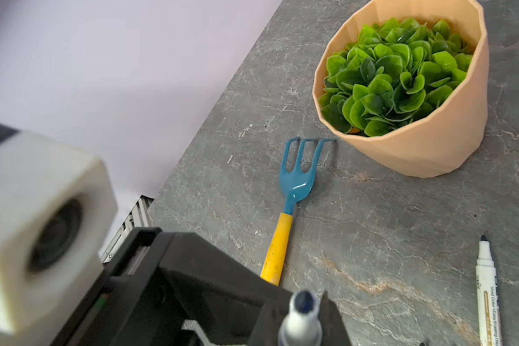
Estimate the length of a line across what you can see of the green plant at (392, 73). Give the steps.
Real size ≈ 12.0 cm
Edges: (333, 126), (448, 24)
Apparent size = √((448 - 333)² + (126 - 24)²) = 154 px
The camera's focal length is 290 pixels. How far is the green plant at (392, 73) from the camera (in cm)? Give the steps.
Depth = focal length × real size / apparent size = 290 × 12.0 / 154 = 22.6 cm
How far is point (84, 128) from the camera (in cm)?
56.8
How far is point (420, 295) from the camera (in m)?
0.261
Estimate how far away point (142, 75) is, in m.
0.579
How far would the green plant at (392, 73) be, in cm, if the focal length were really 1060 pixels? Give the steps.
Depth = focal length × real size / apparent size = 1060 × 12.0 / 154 = 82.6 cm
